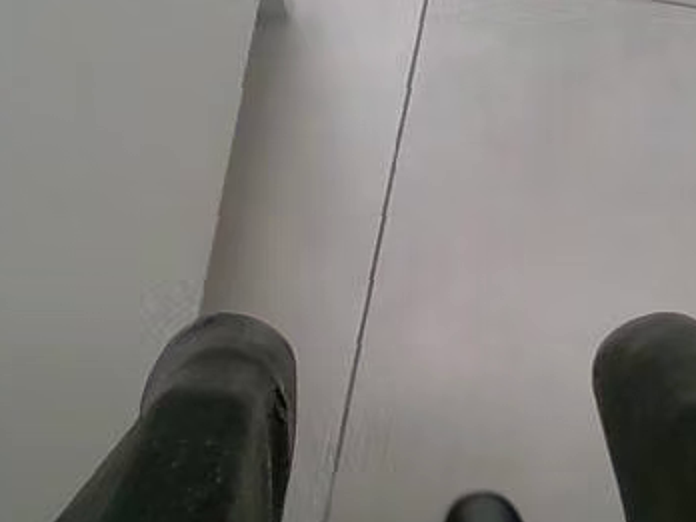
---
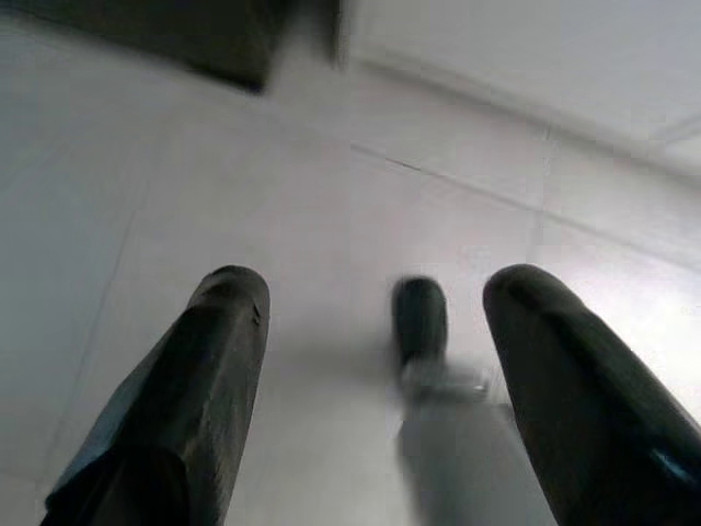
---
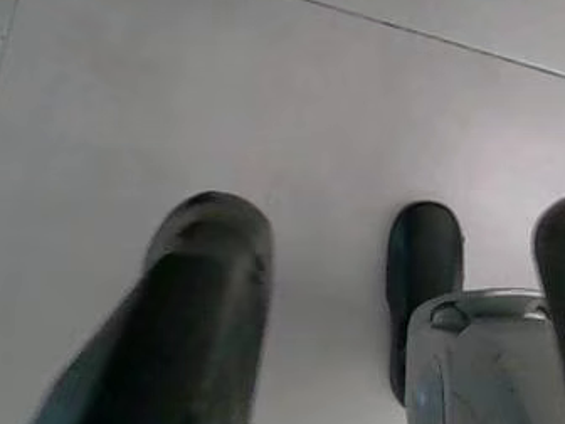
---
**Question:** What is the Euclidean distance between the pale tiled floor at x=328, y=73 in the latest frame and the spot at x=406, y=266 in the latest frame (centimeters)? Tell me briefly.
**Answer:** About 19.2 centimeters, straight-line.

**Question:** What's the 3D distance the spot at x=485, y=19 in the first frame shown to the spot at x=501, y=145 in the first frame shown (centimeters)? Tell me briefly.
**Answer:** Somewhere around 10.9 centimeters.

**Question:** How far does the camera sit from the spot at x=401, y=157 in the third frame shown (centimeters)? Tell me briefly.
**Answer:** The depth is 62.9 centimeters.

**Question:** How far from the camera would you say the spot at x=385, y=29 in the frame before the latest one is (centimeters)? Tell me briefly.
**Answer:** About 54.6 centimeters.

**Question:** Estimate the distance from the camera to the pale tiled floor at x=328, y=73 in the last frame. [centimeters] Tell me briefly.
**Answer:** The depth is 63.4 centimeters.

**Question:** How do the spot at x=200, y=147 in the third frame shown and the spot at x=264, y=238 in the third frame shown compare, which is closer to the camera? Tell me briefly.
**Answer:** The spot at x=264, y=238 in the third frame shown.

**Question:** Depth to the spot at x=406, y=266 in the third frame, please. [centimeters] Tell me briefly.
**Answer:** Roughly 60.9 centimeters.

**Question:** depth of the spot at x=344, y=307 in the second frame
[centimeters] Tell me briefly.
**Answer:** About 65.6 centimeters.

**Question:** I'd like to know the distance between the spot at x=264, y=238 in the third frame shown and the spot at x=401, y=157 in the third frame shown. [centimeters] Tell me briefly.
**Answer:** Just about 53.2 centimeters.

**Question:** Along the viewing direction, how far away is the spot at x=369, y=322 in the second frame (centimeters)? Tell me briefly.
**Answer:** I'd say 65.7 centimeters.

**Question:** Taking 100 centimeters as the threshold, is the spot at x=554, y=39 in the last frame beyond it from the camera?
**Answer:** no

